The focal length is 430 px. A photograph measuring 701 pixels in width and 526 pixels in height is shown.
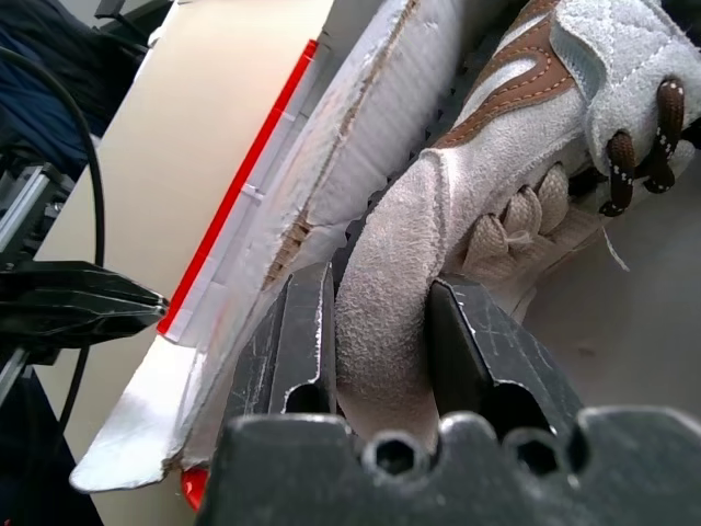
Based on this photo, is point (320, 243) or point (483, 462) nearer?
point (483, 462)

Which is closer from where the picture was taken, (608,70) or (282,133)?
(608,70)

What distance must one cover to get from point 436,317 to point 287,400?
0.036 meters

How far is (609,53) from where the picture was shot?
86 mm

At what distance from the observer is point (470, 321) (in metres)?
0.072

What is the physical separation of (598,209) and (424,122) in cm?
5.4

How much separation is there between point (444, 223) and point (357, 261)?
0.063 feet

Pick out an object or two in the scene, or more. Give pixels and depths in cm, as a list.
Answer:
- sneaker [515,143]: 9.2 cm

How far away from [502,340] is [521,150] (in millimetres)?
45

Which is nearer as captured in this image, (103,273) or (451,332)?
(451,332)

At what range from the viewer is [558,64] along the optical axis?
92 mm

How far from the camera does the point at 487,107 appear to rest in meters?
0.095

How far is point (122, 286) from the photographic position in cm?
17.5

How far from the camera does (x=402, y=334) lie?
0.282 feet

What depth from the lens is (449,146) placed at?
9.5 cm

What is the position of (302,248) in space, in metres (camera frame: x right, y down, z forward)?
(-0.010, -0.004, 0.107)

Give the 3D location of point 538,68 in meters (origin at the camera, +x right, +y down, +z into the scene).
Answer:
(0.042, -0.042, 0.094)

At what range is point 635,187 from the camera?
0.097 metres
